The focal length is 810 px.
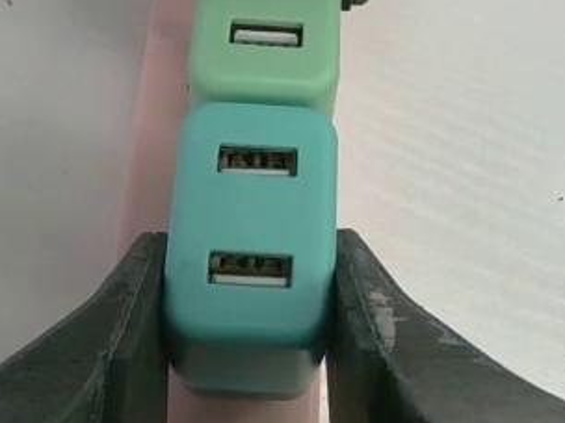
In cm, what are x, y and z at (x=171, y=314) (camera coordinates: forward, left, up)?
(11.5, 1.6, -1.4)

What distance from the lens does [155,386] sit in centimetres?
10.7

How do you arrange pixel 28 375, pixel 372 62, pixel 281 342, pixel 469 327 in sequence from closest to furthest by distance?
pixel 28 375 < pixel 281 342 < pixel 469 327 < pixel 372 62

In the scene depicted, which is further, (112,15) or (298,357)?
(112,15)

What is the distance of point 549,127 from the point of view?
0.742ft

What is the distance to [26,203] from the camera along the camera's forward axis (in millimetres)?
195

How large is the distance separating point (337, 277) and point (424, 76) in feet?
0.397

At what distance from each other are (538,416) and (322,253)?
2.09 inches

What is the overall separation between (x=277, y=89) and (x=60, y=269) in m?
0.086

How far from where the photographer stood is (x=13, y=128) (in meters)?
0.201

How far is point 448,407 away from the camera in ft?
0.243

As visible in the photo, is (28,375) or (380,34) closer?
(28,375)

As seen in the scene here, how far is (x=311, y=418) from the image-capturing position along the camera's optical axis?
15.6 centimetres

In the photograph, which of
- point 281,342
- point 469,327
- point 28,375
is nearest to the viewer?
point 28,375

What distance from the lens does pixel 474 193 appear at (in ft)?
0.703

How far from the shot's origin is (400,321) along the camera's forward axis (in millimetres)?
101

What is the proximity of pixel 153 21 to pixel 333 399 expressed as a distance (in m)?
0.126

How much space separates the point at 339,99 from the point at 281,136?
96 millimetres

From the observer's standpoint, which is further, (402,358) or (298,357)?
(298,357)

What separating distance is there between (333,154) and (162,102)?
0.087 metres

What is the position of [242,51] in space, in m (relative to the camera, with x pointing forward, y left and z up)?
(0.132, 0.007, 0.027)

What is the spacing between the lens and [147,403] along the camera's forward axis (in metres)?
0.099

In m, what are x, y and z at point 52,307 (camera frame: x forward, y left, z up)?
(0.187, 0.053, -0.022)
